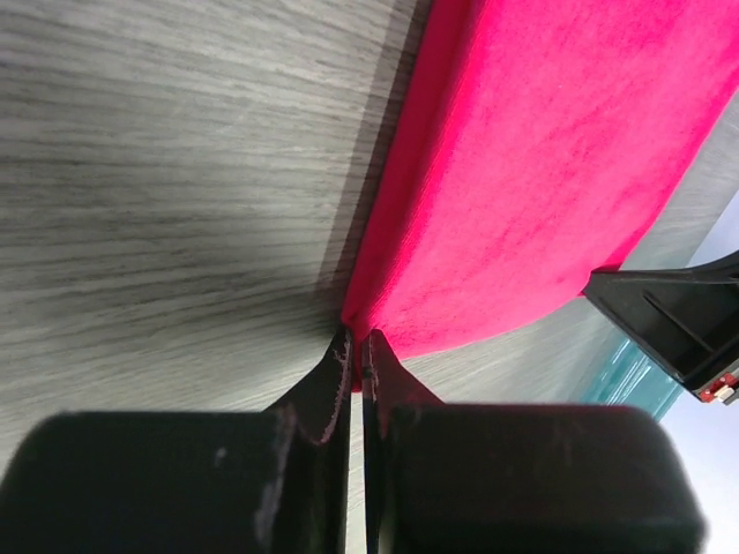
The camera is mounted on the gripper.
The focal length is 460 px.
the spot at <591, 358> camera distance ... 479mm
viewer distance to the spot at <344, 245> ... 131mm
the spot at <689, 113> depth from viewpoint ... 228mm
est. distance the spot at <323, 121> to the spot at <689, 113> ... 218mm
distance from the spot at <219, 176> to the spot at <507, 31> ... 80mm
